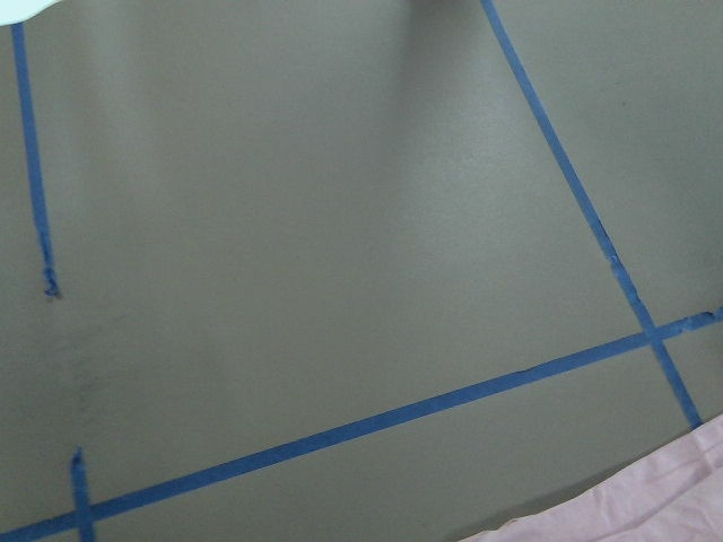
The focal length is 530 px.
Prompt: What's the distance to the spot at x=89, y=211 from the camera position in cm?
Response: Approx. 39.2 centimeters.

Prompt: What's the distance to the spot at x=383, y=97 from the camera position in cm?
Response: Approx. 43.4 centimeters.

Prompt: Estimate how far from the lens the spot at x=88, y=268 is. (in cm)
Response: Approx. 37.7 centimeters.

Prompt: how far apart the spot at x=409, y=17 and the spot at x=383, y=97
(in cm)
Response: Approx. 8.9 centimeters.

